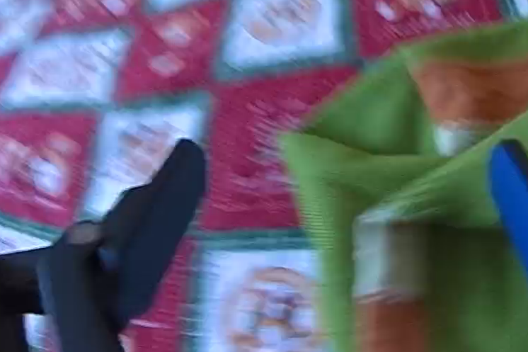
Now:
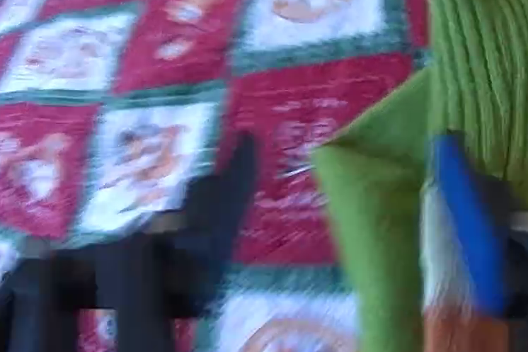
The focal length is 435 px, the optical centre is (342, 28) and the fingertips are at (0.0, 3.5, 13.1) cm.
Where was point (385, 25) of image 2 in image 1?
[340, 44]
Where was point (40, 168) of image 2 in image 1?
[47, 167]
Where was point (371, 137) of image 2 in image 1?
[328, 126]
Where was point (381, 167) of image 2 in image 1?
[333, 148]
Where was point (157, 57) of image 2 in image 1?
[150, 71]
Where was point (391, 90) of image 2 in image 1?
[342, 92]
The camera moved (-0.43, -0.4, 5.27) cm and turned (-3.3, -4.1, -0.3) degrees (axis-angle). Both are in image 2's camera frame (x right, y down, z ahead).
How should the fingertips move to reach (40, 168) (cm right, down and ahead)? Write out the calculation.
Same point in image 1: (47, 167)
Lens distortion: large, but it has little effect on this depth
Without the rotation = (47, 167) rotated by (3.3, 4.1, 0.3) degrees = (94, 133)
Shift in x = 94 - 40 = 54 px
Pixels from centre = 94 - 342 = -248 px
Depth = (focal length × move right - pixels from centre × move ahead) / shift = (435 × (-0.43) - (-248) × 5.27) / 54 = (-187.05 - (-1306.96)) / 54 = 1119.91 / 54 = 20.7 cm
Right of the camera ≈ -18.3 cm
Down from the camera ≈ 8.5 cm
Offset = (right, down, depth) - fingertips = (-18.3, 8.5, 20.7) - (0.0, 3.5, 13.1) = (-18.3, 5.0, 7.6) cm
Between the fingers? no
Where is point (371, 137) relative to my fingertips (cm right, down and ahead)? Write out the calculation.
Same point in image 1: (328, 126)
Lens distortion: small
Without the rotation = (328, 126) rotated by (3.3, 4.1, 0.3) degrees = (359, 100)
Shift in y = 100 - 137 = -37 px
Pixels from centre = 100 - 28 = 72 px
Depth = (focal length × move down - pixels from centre × move ahead) / shift = (435 × (-0.4) - 72 × 5.27) / (-37) = (-174 - 379.44) / (-37) = -553.44 / (-37) = 15.0 cm
Right of the camera = (x - centre x) × depth / focal length = (371 - 342) × 15.0 / 435 = 1.0 cm
Down from the camera = (y - centre y) × depth / focal length = (137 - 28) × 15.0 / 435 = 3.8 cm
Offset = (right, down, depth) - fingertips = (1.0, 3.8, 15.0) - (0.0, 3.5, 13.1) = (1.0, 0.3, 1.9) cm
Between the fingers? no
